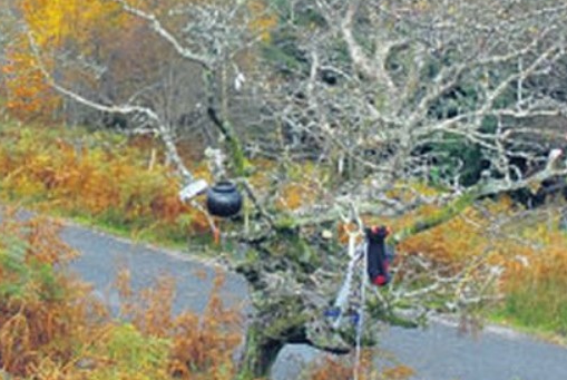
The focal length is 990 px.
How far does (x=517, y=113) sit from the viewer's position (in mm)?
5157

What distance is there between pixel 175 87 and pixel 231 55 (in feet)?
57.6

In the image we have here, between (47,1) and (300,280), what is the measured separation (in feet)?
65.8

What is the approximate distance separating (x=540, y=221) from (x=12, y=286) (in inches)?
554

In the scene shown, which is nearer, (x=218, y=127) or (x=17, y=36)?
(x=218, y=127)

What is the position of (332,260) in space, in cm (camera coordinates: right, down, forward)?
(24, 35, 507)

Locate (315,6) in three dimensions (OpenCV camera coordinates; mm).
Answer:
(212, -1211, 6499)

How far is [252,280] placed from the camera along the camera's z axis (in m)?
5.03

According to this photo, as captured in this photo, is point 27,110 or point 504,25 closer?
point 504,25

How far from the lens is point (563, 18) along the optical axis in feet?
18.2

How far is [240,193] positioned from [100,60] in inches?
765

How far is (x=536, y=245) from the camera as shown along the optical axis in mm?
10835

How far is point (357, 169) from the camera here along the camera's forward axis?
18.7 ft

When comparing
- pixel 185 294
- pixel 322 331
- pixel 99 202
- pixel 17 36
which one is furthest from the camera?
pixel 17 36

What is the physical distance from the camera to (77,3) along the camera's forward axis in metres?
23.1

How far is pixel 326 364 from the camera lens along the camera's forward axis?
5332 mm

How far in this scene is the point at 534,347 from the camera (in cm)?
930

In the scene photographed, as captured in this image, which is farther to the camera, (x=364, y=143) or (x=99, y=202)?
(x=99, y=202)

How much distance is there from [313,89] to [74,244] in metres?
6.67

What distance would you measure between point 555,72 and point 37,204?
1332 centimetres

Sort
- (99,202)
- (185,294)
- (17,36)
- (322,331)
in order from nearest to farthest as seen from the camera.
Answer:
(322,331) < (185,294) < (99,202) < (17,36)

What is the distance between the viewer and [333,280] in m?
4.94

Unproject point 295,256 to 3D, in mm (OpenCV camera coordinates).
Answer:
(56, 326, 4951)
